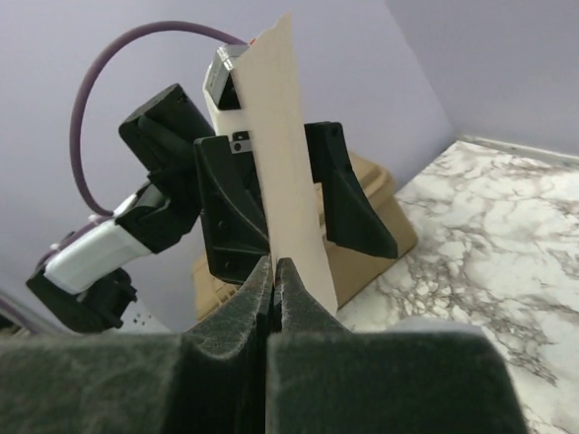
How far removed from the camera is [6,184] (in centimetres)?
76.6

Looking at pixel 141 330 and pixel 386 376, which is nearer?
pixel 386 376

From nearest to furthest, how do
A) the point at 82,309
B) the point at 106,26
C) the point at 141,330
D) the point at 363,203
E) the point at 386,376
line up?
the point at 386,376, the point at 363,203, the point at 82,309, the point at 141,330, the point at 106,26

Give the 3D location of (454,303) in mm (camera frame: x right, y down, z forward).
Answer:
(275, 144, 641)

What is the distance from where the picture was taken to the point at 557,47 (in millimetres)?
576

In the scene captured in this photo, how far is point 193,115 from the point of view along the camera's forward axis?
340 millimetres

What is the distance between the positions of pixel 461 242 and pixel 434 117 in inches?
15.80

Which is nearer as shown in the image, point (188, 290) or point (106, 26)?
point (106, 26)

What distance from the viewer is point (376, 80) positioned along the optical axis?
2.974 feet

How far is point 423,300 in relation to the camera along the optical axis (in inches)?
26.88

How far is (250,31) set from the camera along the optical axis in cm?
79.6

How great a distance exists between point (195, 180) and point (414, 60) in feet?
2.48

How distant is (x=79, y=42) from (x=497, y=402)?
872 millimetres

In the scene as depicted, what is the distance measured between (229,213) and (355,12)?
0.76 meters

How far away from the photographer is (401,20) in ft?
2.80

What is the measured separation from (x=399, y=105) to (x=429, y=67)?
107 millimetres

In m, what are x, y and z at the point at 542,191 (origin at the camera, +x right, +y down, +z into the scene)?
(0.458, -0.046, 0.688)

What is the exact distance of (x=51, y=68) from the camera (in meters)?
0.72

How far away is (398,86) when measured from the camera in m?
0.93

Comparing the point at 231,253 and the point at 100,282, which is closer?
the point at 231,253

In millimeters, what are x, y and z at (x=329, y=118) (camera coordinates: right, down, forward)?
(95, -231, 909)

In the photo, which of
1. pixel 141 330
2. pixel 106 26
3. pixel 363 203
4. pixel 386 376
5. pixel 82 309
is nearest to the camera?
pixel 386 376

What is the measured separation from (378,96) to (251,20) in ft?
1.12
